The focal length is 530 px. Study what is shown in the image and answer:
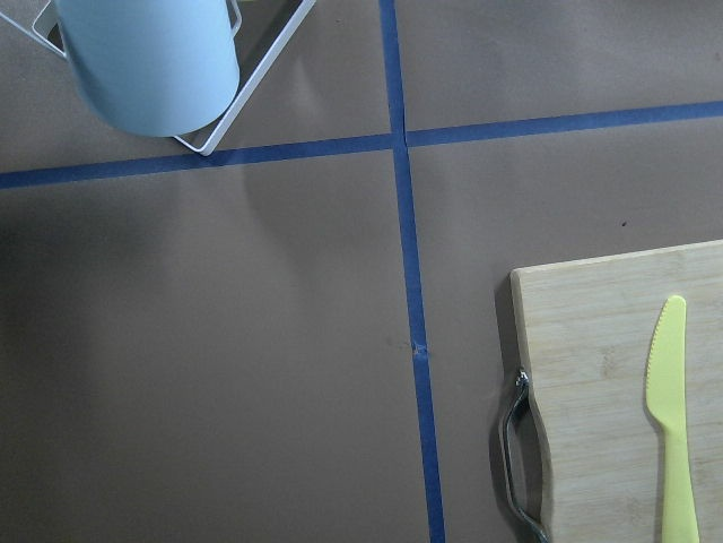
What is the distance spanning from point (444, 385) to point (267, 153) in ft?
0.614

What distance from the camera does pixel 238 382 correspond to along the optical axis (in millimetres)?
339

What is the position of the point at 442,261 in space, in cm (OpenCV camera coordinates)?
(5.1, -0.8, 33.7)

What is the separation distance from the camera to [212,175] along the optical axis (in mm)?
337

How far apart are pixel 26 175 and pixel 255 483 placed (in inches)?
9.74

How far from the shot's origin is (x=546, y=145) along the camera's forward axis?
1.098 ft

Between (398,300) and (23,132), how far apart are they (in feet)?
0.868

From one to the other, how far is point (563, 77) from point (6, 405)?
16.37 inches

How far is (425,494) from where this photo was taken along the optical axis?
0.339 m

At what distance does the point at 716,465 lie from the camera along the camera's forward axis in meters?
0.325

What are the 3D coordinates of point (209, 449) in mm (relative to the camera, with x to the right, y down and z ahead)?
(-98, 113, 339)

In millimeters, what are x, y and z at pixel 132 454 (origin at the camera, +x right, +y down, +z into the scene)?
(-148, 116, 340)

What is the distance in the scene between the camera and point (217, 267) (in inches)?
13.30

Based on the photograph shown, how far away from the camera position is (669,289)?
0.321m

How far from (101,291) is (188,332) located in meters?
0.062

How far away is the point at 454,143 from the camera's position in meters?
0.335

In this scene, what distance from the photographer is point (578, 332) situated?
32.2 cm

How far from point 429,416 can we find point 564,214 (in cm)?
15.5
